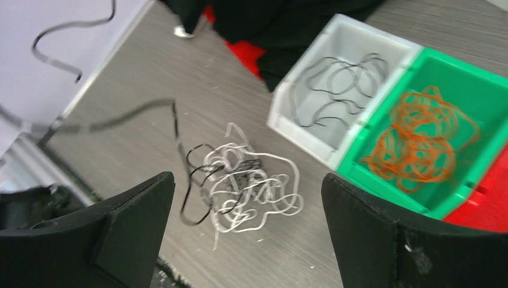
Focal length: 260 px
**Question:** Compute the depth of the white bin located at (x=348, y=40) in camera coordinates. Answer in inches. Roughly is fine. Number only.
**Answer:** 15

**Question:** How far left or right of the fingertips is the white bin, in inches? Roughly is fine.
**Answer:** right 6

